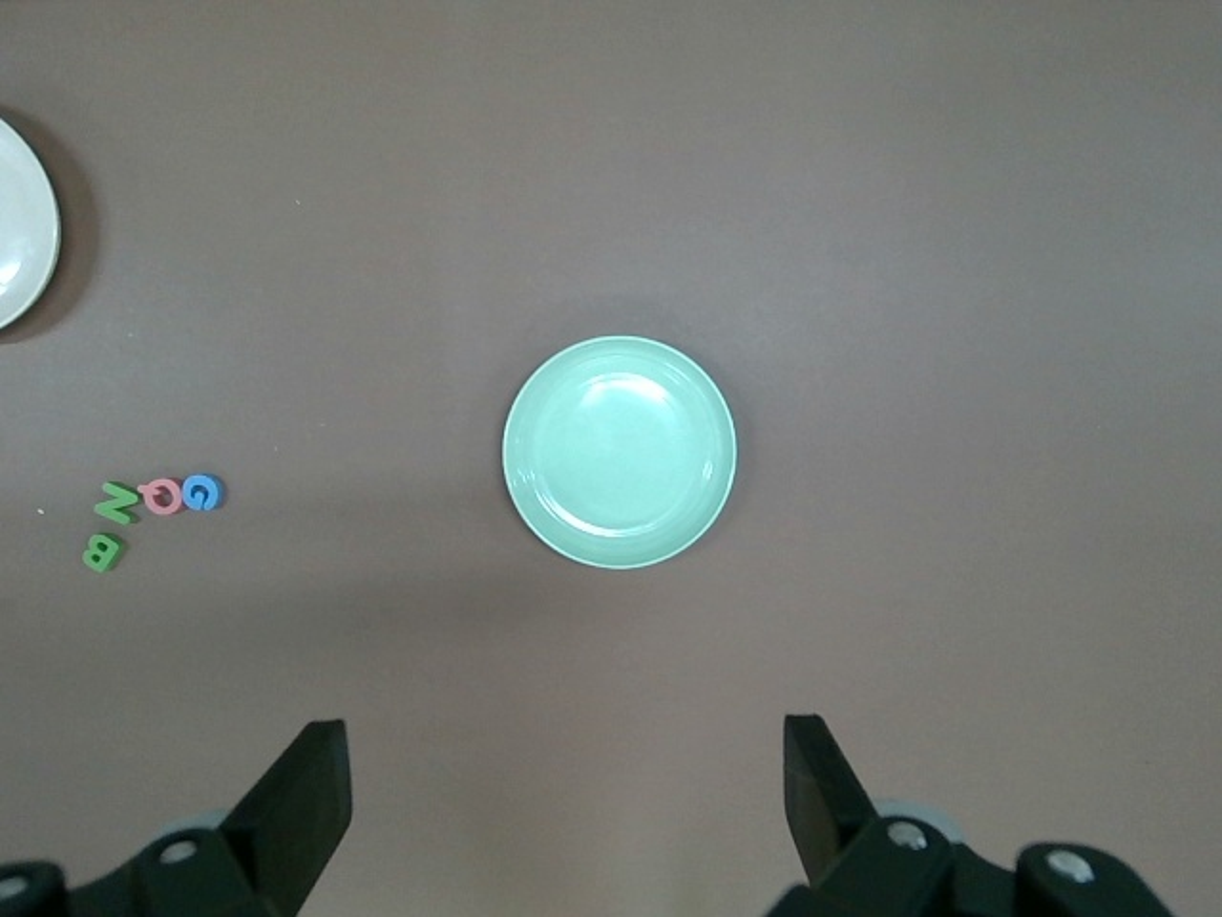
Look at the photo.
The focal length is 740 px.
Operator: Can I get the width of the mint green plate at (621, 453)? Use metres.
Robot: 0.198 m or so.
